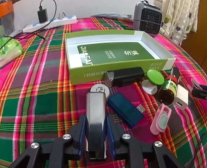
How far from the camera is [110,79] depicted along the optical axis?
0.155 metres

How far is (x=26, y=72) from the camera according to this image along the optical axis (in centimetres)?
18.3

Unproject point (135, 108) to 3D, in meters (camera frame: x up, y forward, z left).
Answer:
(-0.032, 0.138, -0.044)

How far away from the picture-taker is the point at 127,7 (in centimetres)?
59.6

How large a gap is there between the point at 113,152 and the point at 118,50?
9.11 inches

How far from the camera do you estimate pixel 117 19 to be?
0.483m

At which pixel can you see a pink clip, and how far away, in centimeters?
(160, 121), 11.8 centimeters

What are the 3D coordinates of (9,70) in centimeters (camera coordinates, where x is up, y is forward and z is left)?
(3.7, 18.4, 23.0)

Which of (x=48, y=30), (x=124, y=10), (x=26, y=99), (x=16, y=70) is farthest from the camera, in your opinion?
(x=124, y=10)

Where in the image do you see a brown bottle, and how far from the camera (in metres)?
[168, 89], 0.144 metres

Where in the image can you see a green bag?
(6,52)

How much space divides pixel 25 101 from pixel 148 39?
34.8 cm

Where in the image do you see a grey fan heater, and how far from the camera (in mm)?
[147, 18], 304 mm

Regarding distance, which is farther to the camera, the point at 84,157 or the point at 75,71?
the point at 75,71

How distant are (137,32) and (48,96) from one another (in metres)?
0.300

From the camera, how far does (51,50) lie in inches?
9.28

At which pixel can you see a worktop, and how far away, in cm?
[29,92], 15.1 cm

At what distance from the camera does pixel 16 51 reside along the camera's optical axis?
0.207m

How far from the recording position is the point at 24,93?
14.9 cm

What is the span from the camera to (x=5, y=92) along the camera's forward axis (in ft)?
0.468

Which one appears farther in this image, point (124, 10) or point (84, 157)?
point (124, 10)

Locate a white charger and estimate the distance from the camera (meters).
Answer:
[181, 96], 0.151 meters

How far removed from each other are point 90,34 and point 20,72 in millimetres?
197
